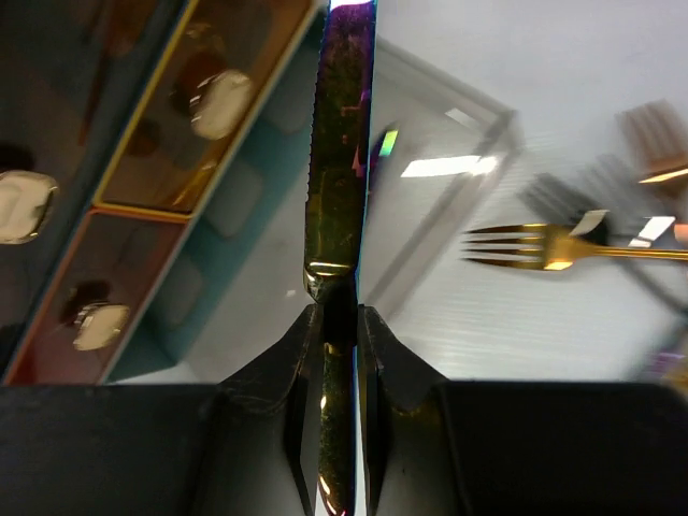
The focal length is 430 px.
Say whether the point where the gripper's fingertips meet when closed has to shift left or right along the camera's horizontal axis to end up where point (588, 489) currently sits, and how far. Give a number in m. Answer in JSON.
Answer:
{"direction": "right", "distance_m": 0.017}

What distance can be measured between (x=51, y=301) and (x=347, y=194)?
0.731 feet

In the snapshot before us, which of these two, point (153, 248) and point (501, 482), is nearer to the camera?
point (501, 482)

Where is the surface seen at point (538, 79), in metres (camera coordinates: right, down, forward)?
(0.128, -0.115, 0.272)

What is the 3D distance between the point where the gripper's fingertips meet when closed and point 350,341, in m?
0.021

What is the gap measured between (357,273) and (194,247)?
1.015ft

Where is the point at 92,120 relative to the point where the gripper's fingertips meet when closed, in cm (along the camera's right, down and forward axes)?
(-11.9, -8.6, 5.3)

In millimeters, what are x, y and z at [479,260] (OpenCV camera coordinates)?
(94, 3, 283)

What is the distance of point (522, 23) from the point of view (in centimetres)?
27.8

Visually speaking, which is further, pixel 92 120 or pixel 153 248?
pixel 153 248

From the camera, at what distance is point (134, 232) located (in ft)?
0.868

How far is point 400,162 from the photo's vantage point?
1.028 ft

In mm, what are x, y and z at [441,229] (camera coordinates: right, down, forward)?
(71, -19, 297)

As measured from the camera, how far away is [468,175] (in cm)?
29.0

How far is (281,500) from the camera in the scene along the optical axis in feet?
0.216

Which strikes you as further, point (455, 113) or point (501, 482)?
point (455, 113)

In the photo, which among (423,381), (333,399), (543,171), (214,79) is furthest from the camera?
(543,171)

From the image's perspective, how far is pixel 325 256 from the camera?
5.02 inches

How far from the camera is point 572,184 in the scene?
0.259m

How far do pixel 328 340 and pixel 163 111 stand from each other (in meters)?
0.167

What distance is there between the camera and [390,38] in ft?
1.056

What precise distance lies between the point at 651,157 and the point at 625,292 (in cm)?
7.8

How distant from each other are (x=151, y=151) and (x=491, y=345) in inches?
9.45

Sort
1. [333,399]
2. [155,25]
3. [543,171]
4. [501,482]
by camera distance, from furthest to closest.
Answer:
[543,171], [155,25], [333,399], [501,482]

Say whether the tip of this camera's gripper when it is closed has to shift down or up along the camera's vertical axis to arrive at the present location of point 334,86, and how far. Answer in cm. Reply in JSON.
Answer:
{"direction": "up", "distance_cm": 7.2}

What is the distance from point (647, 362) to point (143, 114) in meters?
0.307

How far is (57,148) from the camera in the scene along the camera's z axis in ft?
0.651
